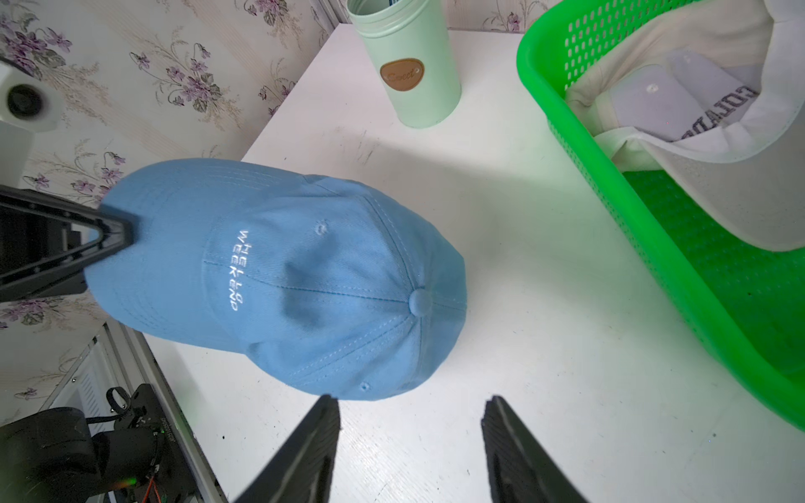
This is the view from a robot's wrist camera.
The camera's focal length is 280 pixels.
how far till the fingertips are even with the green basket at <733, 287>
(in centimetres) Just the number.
13.4
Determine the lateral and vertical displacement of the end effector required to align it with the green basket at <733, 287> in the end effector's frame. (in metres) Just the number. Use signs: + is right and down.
0.269, 0.042
